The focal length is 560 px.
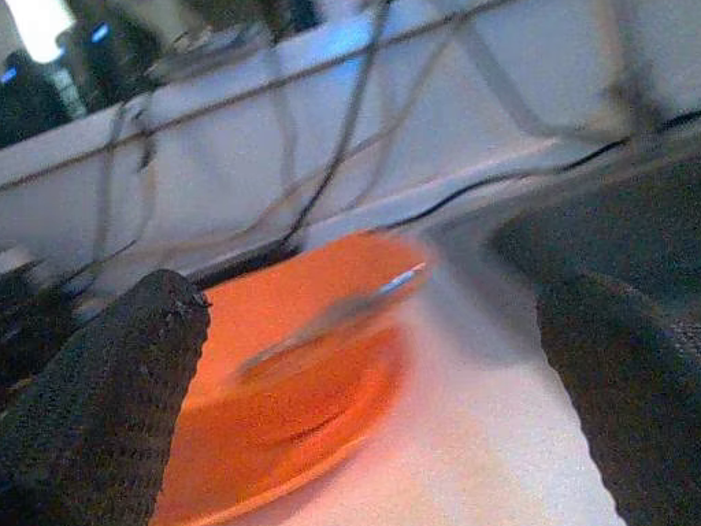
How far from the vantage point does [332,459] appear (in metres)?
0.237

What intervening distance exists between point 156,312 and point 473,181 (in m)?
0.596

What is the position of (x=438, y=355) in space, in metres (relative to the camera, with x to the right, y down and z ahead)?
(0.051, 0.054, 0.321)

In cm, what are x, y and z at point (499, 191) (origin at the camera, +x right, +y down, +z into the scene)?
(16.9, -8.1, 63.5)

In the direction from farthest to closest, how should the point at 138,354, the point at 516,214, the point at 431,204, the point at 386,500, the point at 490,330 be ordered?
1. the point at 431,204
2. the point at 516,214
3. the point at 490,330
4. the point at 386,500
5. the point at 138,354

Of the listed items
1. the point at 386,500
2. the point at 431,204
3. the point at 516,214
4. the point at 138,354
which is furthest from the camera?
the point at 431,204

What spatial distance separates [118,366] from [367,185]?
1.928 feet

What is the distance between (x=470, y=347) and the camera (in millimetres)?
317

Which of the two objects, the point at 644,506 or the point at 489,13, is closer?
the point at 644,506

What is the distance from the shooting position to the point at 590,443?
0.090 meters

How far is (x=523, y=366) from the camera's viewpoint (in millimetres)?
279

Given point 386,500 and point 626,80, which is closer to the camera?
point 386,500

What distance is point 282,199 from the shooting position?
63.4cm

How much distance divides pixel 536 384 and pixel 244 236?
1.447ft

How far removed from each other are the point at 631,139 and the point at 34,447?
658 mm

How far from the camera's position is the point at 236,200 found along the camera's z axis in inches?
25.11

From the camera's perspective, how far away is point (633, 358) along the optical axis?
76mm

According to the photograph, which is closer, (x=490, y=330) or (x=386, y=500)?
(x=386, y=500)

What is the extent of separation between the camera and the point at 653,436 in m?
0.072

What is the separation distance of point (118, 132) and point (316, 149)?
0.220 m

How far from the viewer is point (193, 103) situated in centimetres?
59.6

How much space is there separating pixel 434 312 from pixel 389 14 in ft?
1.165

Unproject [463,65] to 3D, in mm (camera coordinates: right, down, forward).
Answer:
(124, -217, 610)
